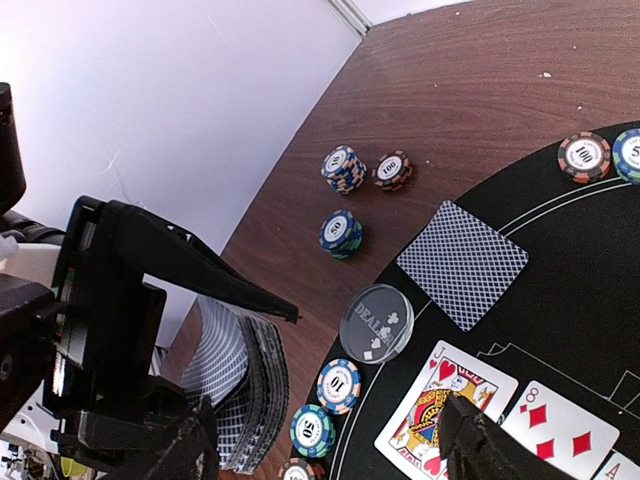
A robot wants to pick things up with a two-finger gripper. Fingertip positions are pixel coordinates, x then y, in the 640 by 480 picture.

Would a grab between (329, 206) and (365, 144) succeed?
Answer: Yes

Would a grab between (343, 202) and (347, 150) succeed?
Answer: Yes

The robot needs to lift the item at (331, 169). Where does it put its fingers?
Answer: [[328, 195], [368, 152]]

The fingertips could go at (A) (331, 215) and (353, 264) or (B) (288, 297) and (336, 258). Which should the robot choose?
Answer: A

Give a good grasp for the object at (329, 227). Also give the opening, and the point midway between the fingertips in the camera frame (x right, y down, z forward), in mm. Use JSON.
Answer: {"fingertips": [[324, 262], [363, 209]], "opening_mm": 61, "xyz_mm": [18, -1, 315]}

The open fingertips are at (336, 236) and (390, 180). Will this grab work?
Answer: No

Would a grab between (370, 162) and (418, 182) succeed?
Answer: No

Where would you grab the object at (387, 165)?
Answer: [[370, 194], [416, 151]]

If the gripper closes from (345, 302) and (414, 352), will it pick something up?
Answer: Yes

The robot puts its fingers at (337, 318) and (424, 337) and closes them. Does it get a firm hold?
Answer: Yes

